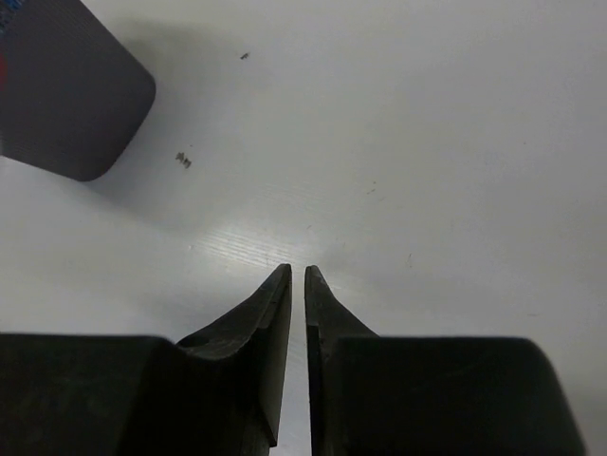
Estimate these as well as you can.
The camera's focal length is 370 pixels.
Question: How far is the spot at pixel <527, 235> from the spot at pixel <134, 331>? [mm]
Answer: Close to 457 mm.

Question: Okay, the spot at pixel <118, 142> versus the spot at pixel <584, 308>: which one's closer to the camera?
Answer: It's the spot at pixel <584, 308>.

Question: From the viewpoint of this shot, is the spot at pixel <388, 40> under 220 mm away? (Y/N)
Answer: N

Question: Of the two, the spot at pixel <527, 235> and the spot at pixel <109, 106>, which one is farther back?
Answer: That's the spot at pixel <109, 106>.

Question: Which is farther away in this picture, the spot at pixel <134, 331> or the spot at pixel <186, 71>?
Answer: The spot at pixel <186, 71> lies farther out.

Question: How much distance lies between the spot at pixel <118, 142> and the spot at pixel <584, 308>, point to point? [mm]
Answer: It comes to 584 mm.

